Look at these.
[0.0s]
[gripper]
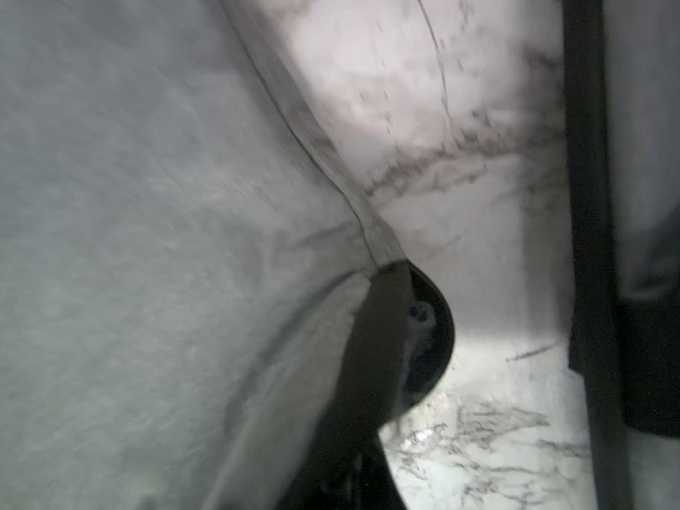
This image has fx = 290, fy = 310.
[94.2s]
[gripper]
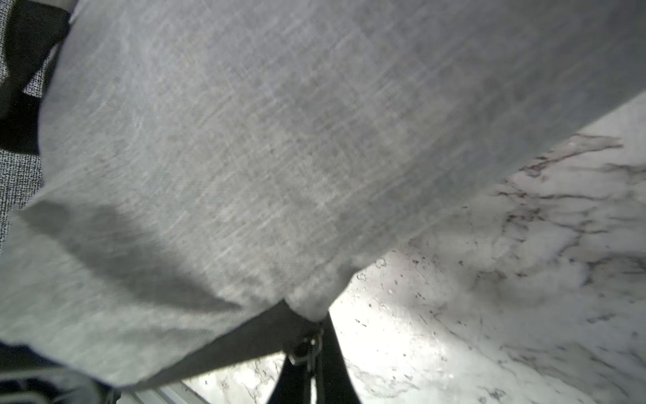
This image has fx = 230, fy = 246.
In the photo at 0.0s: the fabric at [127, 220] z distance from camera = 136 mm.
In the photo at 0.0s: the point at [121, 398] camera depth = 143 mm.
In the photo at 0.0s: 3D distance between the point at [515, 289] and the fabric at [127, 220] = 181 mm.
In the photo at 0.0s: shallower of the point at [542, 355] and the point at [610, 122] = The point at [610, 122].
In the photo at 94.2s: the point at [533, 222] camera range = 112 mm.
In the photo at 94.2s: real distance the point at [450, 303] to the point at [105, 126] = 180 mm.
